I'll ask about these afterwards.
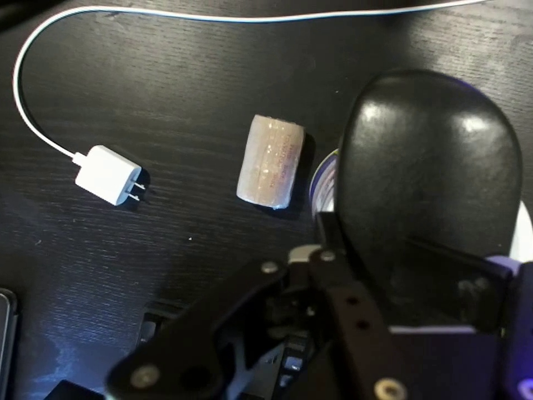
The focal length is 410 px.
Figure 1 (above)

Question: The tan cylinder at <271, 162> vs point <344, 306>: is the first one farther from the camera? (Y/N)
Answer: Y

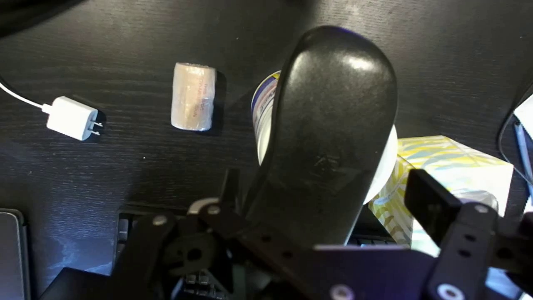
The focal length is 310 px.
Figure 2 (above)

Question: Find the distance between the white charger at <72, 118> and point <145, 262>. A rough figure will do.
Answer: 371 millimeters

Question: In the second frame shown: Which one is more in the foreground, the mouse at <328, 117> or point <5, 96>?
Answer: the mouse at <328, 117>

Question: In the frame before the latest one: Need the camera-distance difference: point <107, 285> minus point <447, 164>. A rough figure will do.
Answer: 298 millimeters

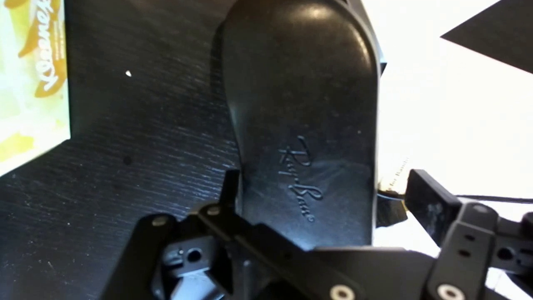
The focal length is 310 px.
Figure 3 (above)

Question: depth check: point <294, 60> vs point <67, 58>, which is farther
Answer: point <67, 58>

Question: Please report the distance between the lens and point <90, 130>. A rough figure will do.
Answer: 184 millimeters

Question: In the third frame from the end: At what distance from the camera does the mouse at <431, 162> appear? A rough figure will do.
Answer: 145 millimeters

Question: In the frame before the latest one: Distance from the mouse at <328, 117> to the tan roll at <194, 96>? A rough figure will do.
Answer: 240 millimeters

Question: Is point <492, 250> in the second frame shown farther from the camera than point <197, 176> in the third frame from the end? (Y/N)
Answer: N

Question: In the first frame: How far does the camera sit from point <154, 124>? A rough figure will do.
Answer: 411 millimeters

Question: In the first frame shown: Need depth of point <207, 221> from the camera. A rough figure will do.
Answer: 423 millimeters

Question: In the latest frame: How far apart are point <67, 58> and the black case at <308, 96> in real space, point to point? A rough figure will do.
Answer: 137 millimeters

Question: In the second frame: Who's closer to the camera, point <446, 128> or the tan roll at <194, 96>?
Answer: the tan roll at <194, 96>

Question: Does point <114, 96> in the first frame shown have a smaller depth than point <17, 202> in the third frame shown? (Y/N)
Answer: N

